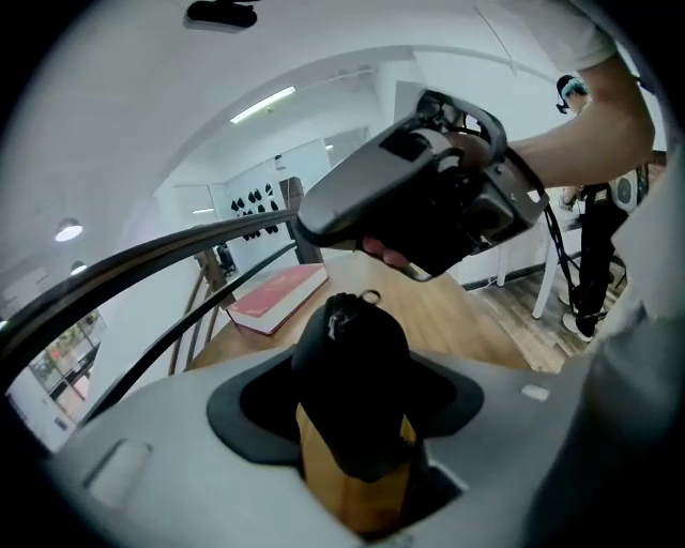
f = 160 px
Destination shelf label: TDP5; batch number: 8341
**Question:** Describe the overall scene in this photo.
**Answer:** A fisheye view shows a white-walled indoor room with a wooden tabletop that has a red and white book-like object on it. An arm reaches in from the right holding a grey and black handheld device, and another person in dark trousers stands in the background. Parts of the camera's own grey and black equipment fill the bottom of the view.

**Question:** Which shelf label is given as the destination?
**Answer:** The destination shelf label is TDP5.

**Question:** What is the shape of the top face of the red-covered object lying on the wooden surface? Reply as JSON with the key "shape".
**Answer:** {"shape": "rectangle"}

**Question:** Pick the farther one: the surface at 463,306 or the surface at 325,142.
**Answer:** surface at 325,142

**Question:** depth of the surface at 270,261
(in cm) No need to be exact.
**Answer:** 77

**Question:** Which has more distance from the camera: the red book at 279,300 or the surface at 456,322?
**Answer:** red book at 279,300

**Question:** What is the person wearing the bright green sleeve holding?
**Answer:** The sleeve is white or light, not green; they hold a grey and black device.

